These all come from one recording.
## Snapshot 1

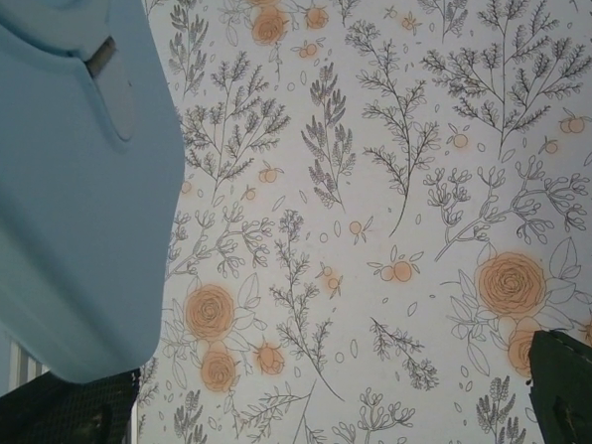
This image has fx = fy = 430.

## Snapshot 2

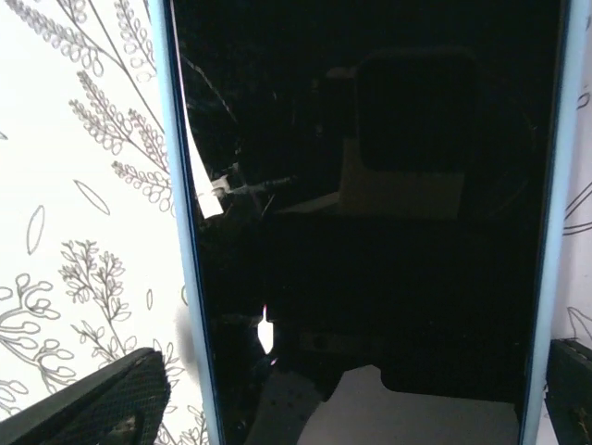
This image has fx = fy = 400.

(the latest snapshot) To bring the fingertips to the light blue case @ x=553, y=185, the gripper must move 0.039 m right, 0.045 m up and 0.005 m forward.
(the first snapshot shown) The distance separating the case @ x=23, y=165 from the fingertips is 0.071 m.
